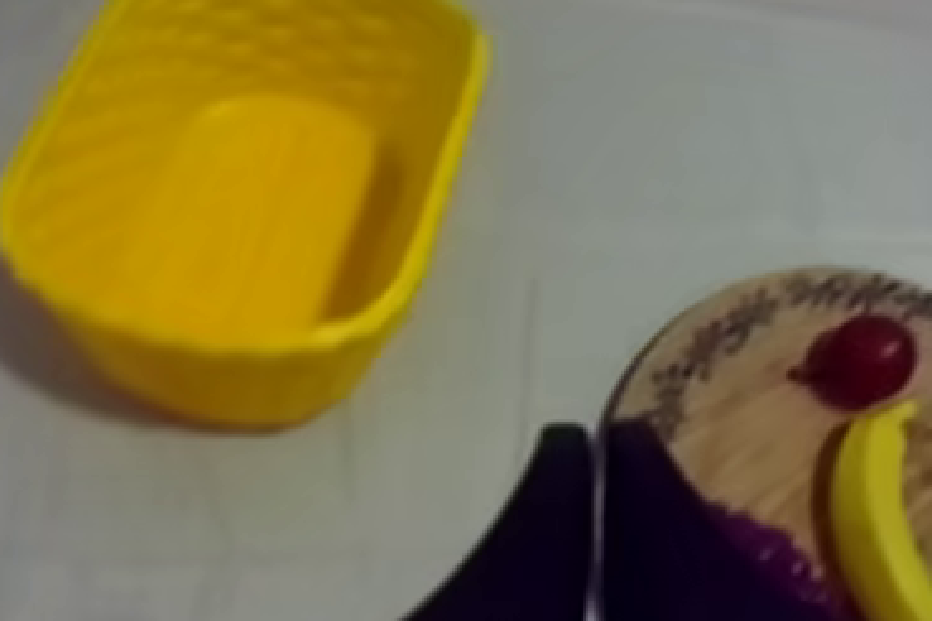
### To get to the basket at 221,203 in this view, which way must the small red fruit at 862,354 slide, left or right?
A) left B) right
A

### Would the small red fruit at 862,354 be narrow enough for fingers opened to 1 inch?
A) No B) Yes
A

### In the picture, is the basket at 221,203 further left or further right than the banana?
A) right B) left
B

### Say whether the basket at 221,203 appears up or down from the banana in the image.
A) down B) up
B

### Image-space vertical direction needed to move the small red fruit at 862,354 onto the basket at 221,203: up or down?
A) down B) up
B

